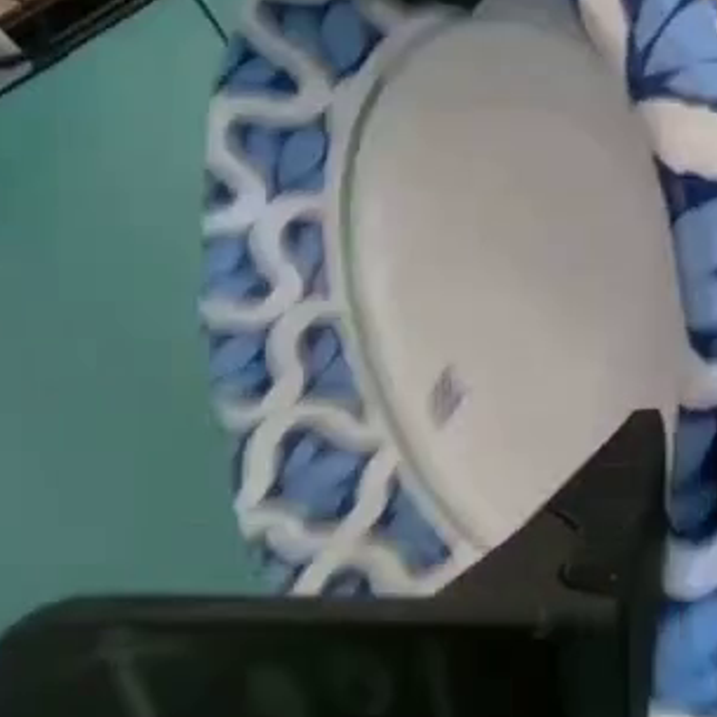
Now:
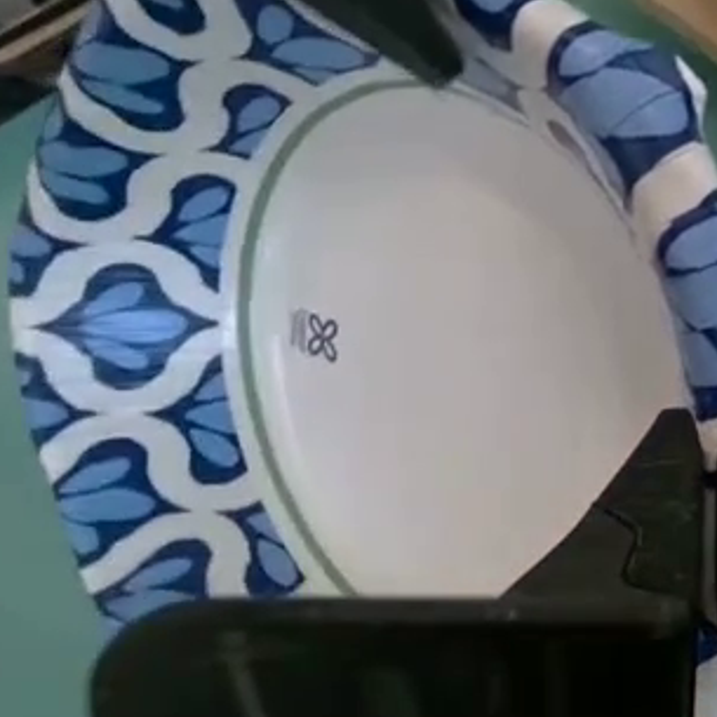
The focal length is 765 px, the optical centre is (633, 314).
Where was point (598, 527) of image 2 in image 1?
on the gripper
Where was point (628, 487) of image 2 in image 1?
on the gripper
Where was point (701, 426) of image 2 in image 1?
on the gripper
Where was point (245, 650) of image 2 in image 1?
on the gripper
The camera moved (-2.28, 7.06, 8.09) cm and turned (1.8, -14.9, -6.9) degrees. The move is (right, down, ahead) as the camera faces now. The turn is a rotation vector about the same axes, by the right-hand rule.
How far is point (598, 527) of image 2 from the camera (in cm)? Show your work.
Same point in image 1: it moves with the camera, so can't triangulate
Estimated depth: about 7.1 cm
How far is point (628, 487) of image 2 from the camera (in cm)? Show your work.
Same point in image 1: it moves with the camera, so can't triangulate
Estimated depth: about 8.0 cm
